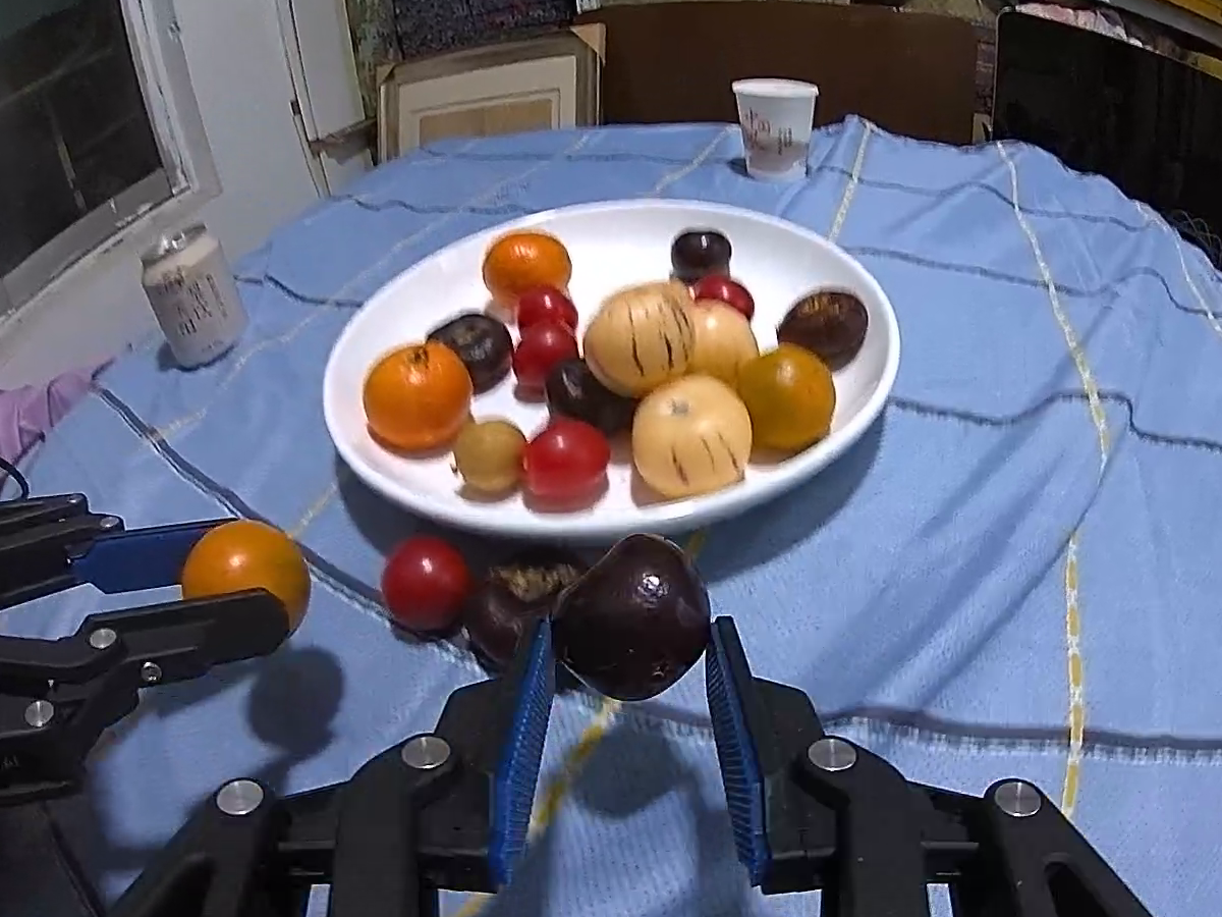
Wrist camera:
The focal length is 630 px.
To slide the red tomato at pixel (426, 585) toward the dark purple fruit at pixel (629, 627), which way do I push it, right or left, from the camera's view?
Options: right | left
right

With x set to the dark purple fruit at pixel (629, 627)'s center column, would img[:, :x] contain the red tomato at pixel (426, 585)'s center?
Options: no | yes
yes

Under the rule 'ignore the dark purple fruit at pixel (629, 627) unless it is the nearer of it and the orange fruit at pixel (414, 392) to the lens', is the dark purple fruit at pixel (629, 627) ignored?
Options: yes | no
no

